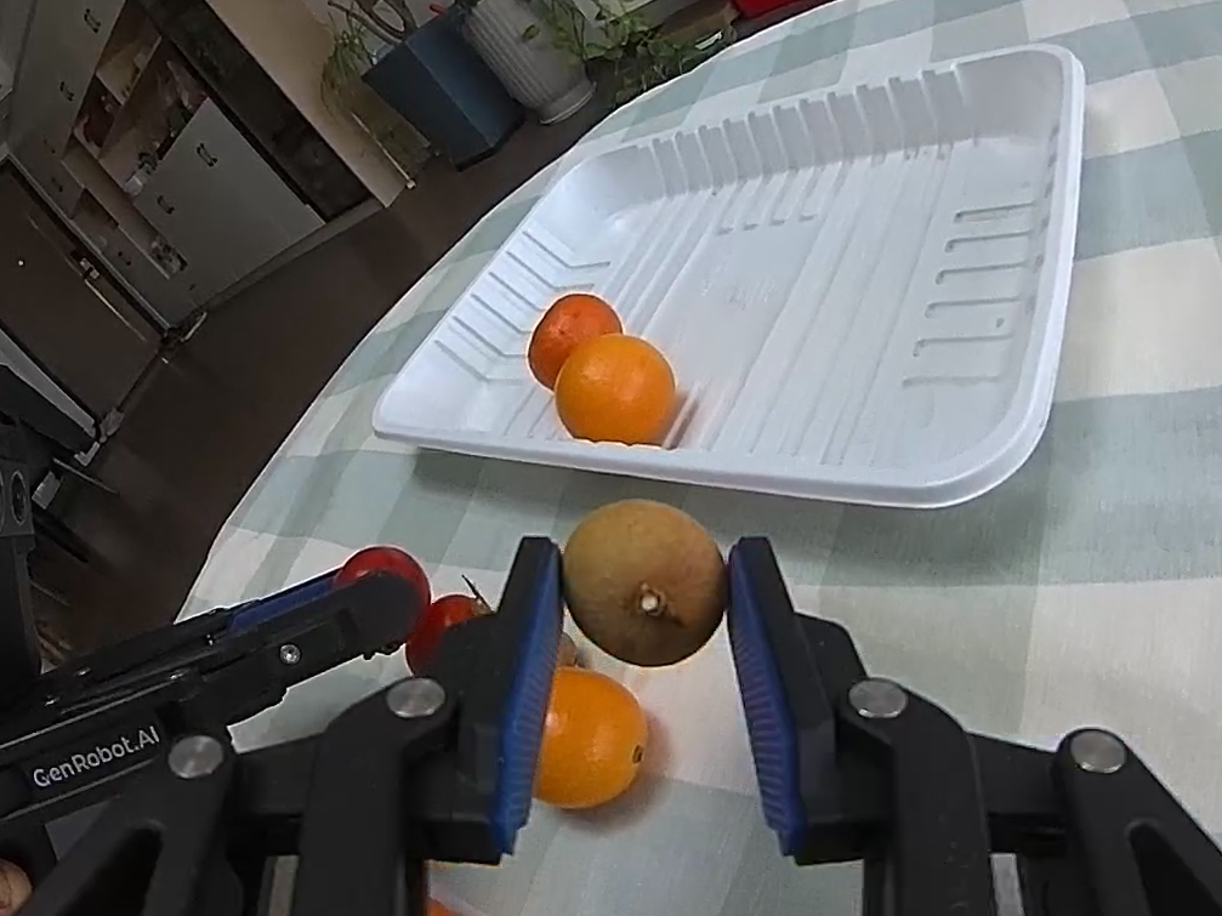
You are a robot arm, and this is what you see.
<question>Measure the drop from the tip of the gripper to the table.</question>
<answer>~2.3 inches</answer>
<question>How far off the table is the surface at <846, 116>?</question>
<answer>~0.6 inches</answer>
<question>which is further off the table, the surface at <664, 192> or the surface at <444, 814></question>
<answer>The surface at <444, 814></answer>
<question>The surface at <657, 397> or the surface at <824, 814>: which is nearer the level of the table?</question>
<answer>The surface at <657, 397></answer>
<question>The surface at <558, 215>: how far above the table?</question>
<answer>~0.8 inches</answer>
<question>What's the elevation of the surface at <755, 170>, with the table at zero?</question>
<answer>~0.0 inches</answer>
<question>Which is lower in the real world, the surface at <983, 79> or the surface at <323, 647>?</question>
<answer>The surface at <983, 79></answer>
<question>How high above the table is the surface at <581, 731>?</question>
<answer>~1.0 inches</answer>
